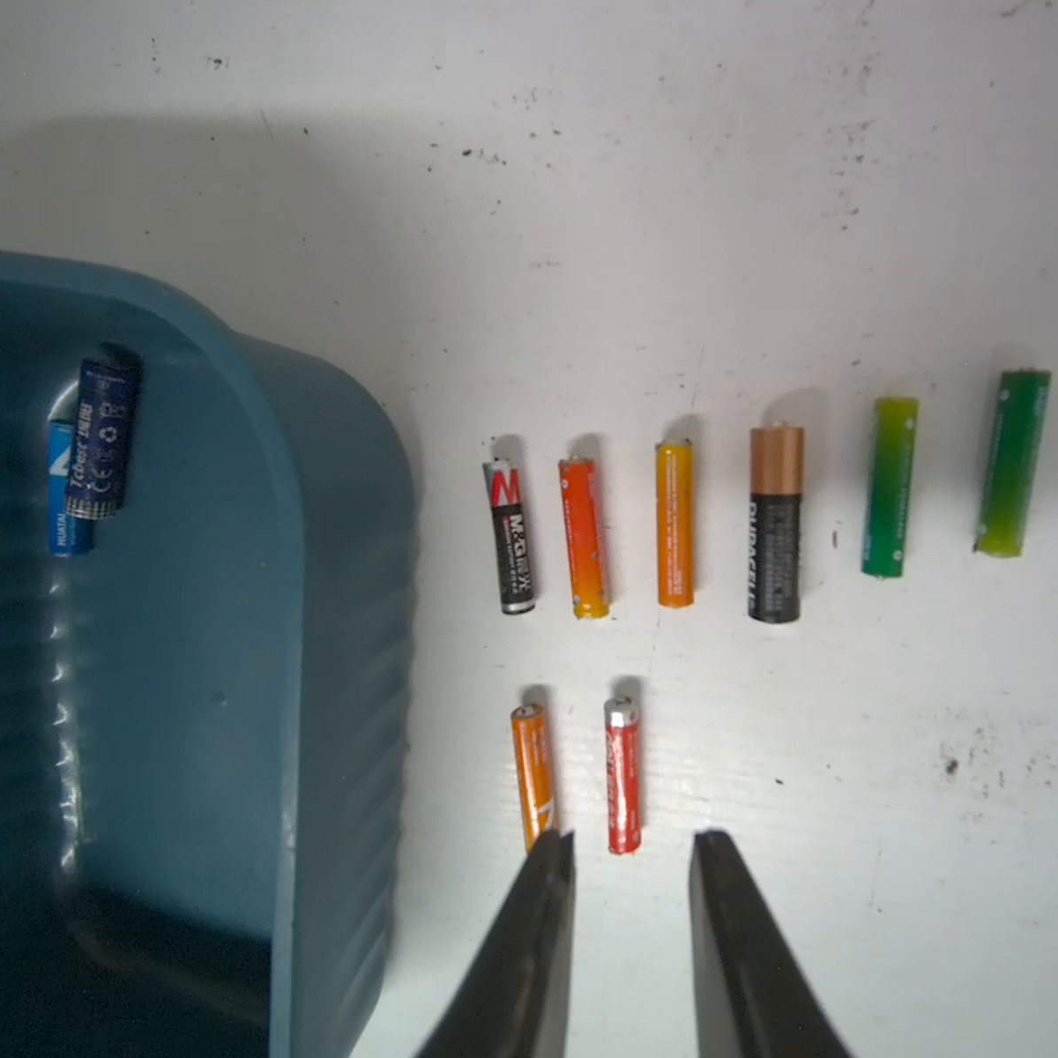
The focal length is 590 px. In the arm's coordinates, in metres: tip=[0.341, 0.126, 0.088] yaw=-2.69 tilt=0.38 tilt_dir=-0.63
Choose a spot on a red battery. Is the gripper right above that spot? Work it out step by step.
Red battery: pixel (618, 711)
Going straight down, the gripper lands at: (669, 675)
Gap right in the picture ≈ -0.014 m
Gap up in the picture ≈ -0.008 m
Picture right, in the arm's axes = (cos(yaw), sin(yaw)) = (cos(-2.69), sin(-2.69)) = (-0.900, -0.436)
Picture up, in the arm's axes = (-sin(yaw), cos(yaw)) = (0.436, -0.900)
Move = gap right × picture right + gap up × picture up = -0.014 × (-0.900, -0.436) + (-0.008) × (0.436, -0.900) = (0.009, 0.013) m
New position = tip + move = (0.341, 0.126) + (0.009, 0.013) = (0.350, 0.139) m
Distance to move = √(0.009² + 0.013²) = 0.016 m
Lined up (within 0.02 m)? 0.016 < 0.02, so yes
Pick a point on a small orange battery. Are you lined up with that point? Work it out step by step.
Small orange battery: pixel (577, 472)
Going straight down, the gripper lands at: (669, 675)
Gap right in the picture ≈ -0.026 m
Gap up in the picture ≈ 0.056 m
Picture right, in the arm's axes = (cos(yaw), sin(yaw)) = (cos(-2.69), sin(-2.69)) = (-0.900, -0.436)
Picture up, in the arm's axes = (-sin(yaw), cos(yaw)) = (0.436, -0.900)
Move = gap right × picture right + gap up × picture up = -0.026 × (-0.900, -0.436) + 0.056 × (0.436, -0.900) = (0.048, -0.039) m
New position = tip + move = (0.341, 0.126) + (0.048, -0.039) = (0.389, 0.087) m
Distance to move = √(0.048² + (-0.039)²) = 0.062 m
Lined up (within 0.02 m)? 0.062 ≥ 0.02, so no
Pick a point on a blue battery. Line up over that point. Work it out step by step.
Blue battery: pixel (107, 380)
Going straight down, the gripper lands at: (669, 675)
Gap right in the picture ≈ -0.177 m
Gap up in the picture ≈ 0.080 m
Picture right, in the arm's axes = (cos(yaw), sin(yaw)) = (cos(-2.69), sin(-2.69)) = (-0.900, -0.436)
Picture up, in the arm's axes = (-sin(yaw), cos(yaw)) = (0.436, -0.900)
Move = gap right × picture right + gap up × picture up = -0.177 × (-0.900, -0.436) + 0.080 × (0.436, -0.900) = (0.194, 0.005) m
New position = tip + move = (0.341, 0.126) + (0.194, 0.005) = (0.535, 0.131) m
Distance to move = √(0.194² + 0.005²) = 0.194 m
Already lined up (within 0.02 m)? 0.194 ≥ 0.02, so no
